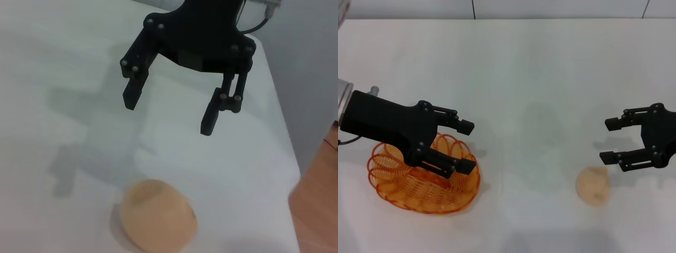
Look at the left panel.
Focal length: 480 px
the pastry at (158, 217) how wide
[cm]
roughly 6.3 cm
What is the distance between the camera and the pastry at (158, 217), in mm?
roughly 385 mm
